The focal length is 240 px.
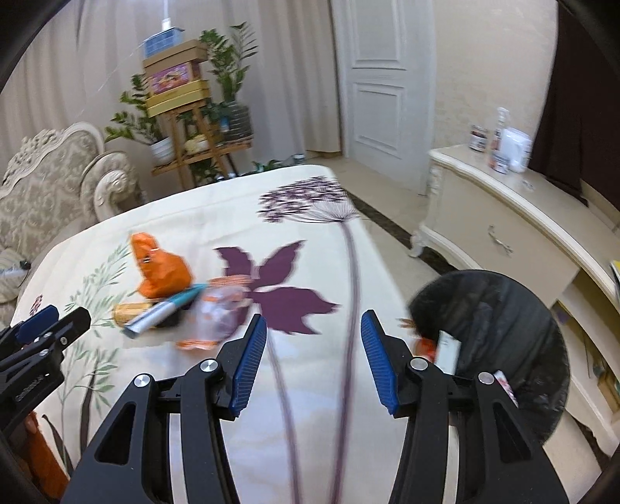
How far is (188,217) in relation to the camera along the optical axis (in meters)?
0.303

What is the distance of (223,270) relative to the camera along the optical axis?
22.1cm

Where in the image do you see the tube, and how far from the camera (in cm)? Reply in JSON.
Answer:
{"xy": [165, 310], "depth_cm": 15.2}

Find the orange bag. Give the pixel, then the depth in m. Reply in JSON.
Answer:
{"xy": [161, 270], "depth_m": 0.167}

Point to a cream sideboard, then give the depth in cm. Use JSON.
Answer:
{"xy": [515, 229], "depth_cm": 53.5}

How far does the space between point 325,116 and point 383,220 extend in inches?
44.43

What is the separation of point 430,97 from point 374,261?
140.6 cm

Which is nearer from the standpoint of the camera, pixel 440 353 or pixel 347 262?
pixel 347 262

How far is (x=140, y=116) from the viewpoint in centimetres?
80.8

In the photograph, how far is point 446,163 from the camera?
2.225ft

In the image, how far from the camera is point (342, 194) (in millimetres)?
302

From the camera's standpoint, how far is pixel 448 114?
1013 millimetres

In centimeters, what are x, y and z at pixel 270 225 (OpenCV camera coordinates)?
(-4.8, -4.0, 26.4)

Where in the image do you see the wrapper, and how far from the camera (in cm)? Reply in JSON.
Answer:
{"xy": [217, 314], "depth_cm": 15.8}

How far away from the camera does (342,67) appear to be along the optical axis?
1.446m

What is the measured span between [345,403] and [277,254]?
0.483ft

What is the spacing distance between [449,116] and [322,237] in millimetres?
1356

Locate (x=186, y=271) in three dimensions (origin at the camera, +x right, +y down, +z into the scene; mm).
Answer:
(-108, 9, 183)

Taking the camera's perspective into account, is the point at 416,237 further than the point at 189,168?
No

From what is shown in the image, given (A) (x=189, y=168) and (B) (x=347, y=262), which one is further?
(A) (x=189, y=168)

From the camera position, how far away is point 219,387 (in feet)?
0.220

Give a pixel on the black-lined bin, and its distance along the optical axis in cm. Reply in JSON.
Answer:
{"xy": [500, 349], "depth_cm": 24.4}
